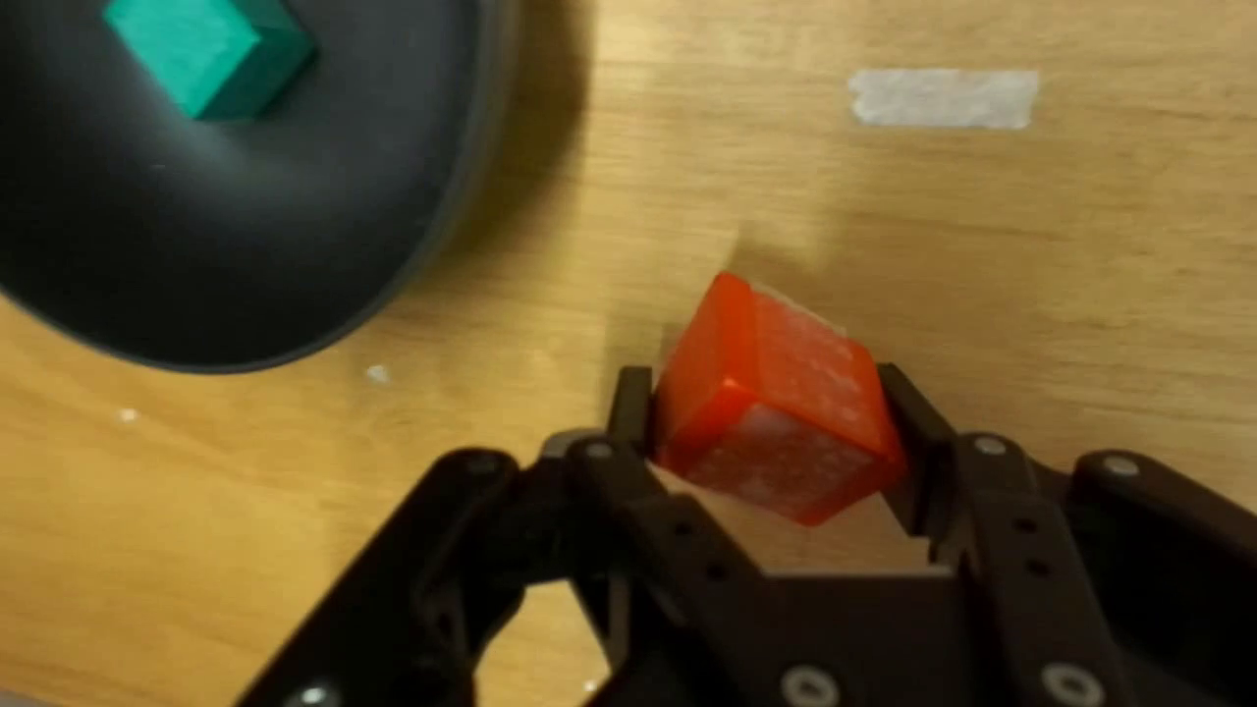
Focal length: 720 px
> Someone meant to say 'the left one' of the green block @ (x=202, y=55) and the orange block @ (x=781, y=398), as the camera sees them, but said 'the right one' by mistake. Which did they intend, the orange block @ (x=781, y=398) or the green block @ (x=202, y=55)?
the green block
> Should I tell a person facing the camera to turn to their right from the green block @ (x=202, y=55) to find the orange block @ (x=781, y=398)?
no
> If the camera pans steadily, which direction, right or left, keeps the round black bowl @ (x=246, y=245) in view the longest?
left
